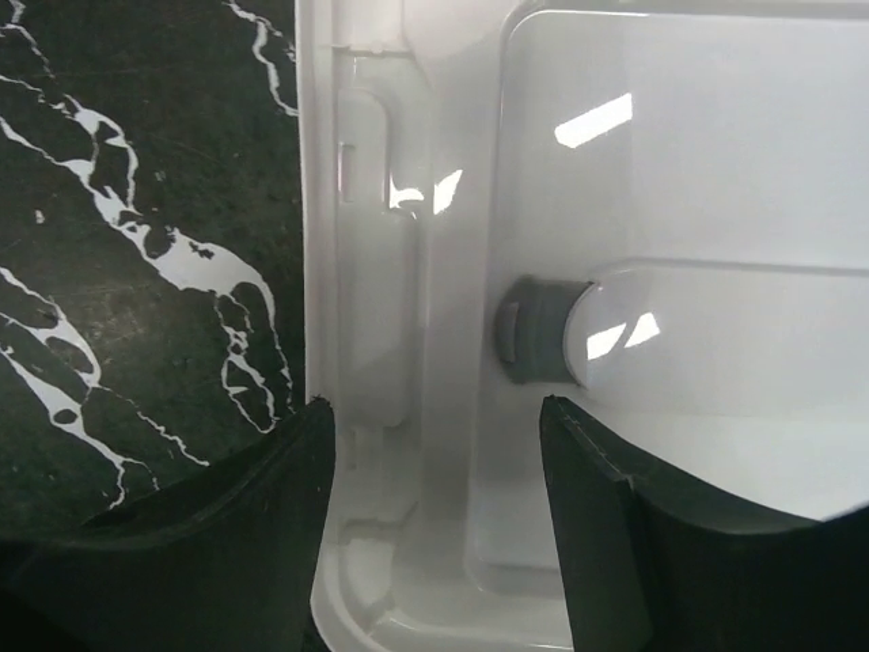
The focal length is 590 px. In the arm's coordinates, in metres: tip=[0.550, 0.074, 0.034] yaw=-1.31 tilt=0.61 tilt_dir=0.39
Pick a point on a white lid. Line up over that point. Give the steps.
White lid: at (739, 159)
Where the gripper would land: (419, 389)
Gap right in the picture ≈ 0.076 m
Gap up in the picture ≈ 0.058 m
Picture right, in the arm's axes = (cos(yaw), sin(yaw)) = (cos(-1.31), sin(-1.31)) = (0.258, -0.966)
Picture up, in the arm's axes = (-sin(yaw), cos(yaw)) = (0.966, 0.258)
Move = gap right × picture right + gap up × picture up = 0.076 × (0.258, -0.966) + 0.058 × (0.966, 0.258) = (0.076, -0.058) m
Target = tip + move = (0.550, 0.074) + (0.076, -0.058) = (0.626, 0.016) m
Length of the move = √(0.076² + (-0.058)²) = 0.096 m
Already lined up (within 0.02 m)? 0.096 ≥ 0.02, so no
